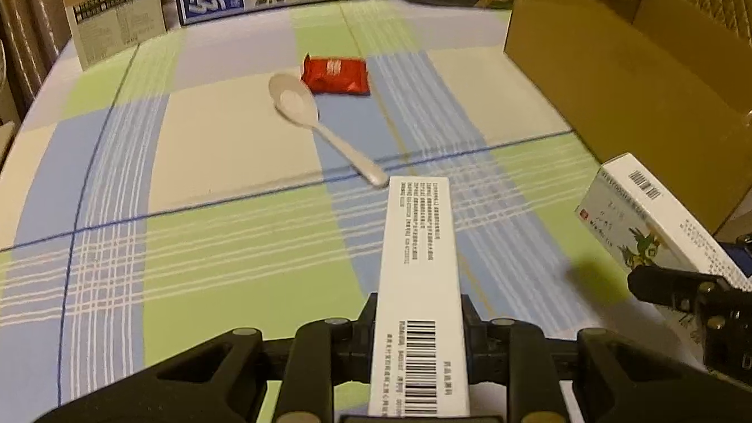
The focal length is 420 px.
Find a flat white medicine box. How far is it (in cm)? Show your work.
Location: (422, 260)
Endpoints: (378, 296), (460, 296)
Size in pixels = 460 − 378 = 82 px
Physical size ≈ 2.2 cm
Depth = focal length × physical size / size in pixels = 420 × 2.2 / 82 = 11.3 cm
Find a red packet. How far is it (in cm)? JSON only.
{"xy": [336, 74], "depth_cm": 37.4}
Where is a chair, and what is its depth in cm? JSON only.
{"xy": [750, 1], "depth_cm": 58.5}
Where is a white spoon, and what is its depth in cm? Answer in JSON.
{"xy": [312, 119], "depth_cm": 35.3}
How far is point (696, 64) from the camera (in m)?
0.414
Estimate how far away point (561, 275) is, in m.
0.276
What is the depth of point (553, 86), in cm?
40.0
